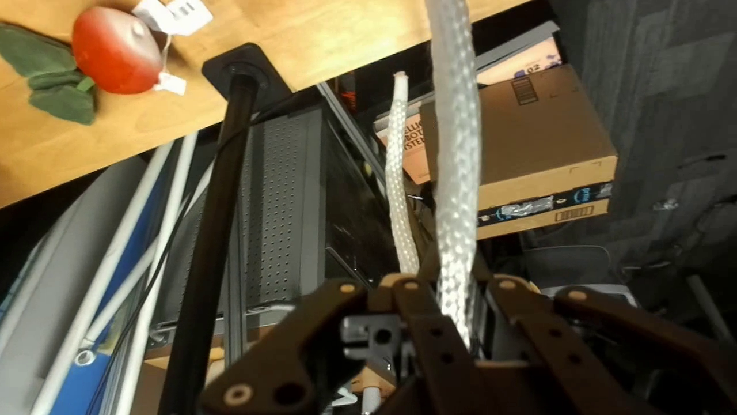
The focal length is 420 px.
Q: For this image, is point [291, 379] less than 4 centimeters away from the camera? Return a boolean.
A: false
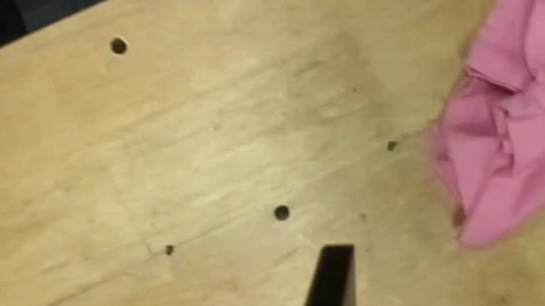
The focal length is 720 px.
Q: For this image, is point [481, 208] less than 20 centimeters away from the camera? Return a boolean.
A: false
